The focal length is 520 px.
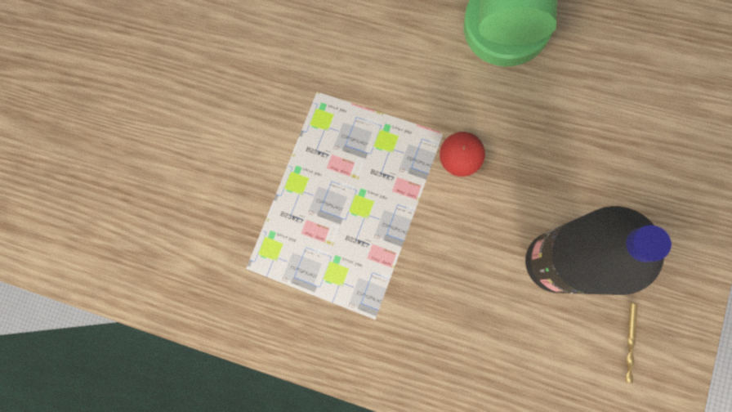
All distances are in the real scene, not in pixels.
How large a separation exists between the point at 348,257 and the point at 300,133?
0.687ft

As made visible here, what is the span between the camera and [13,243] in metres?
0.830

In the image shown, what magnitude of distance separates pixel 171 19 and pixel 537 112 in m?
0.615

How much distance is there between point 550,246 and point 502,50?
318 millimetres

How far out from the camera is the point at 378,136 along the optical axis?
2.602 ft

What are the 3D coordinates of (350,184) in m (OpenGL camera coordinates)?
(-0.023, 0.033, -0.786)

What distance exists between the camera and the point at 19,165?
851 millimetres

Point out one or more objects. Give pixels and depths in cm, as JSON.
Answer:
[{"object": "bottle", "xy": [599, 253], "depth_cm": 48.0}]

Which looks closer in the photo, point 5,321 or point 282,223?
point 282,223

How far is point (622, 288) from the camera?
491 mm

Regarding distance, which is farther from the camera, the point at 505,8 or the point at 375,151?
the point at 375,151

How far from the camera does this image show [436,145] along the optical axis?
781 millimetres

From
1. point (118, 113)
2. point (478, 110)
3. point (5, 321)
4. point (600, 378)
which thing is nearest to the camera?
point (600, 378)

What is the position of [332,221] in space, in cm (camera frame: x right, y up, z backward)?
(-5.0, -2.3, -78.0)

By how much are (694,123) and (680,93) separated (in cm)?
4.9

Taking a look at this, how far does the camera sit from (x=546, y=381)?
2.337 ft

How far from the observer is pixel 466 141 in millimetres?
718

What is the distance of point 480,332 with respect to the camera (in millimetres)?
732
